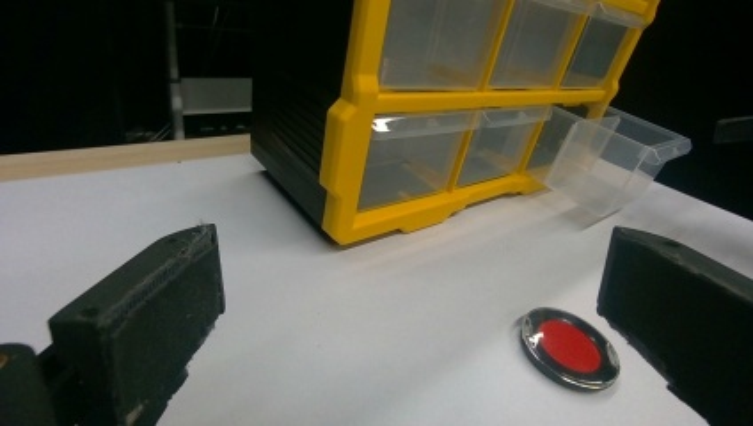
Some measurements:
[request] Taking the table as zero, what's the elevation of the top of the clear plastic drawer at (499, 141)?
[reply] 0.102 m
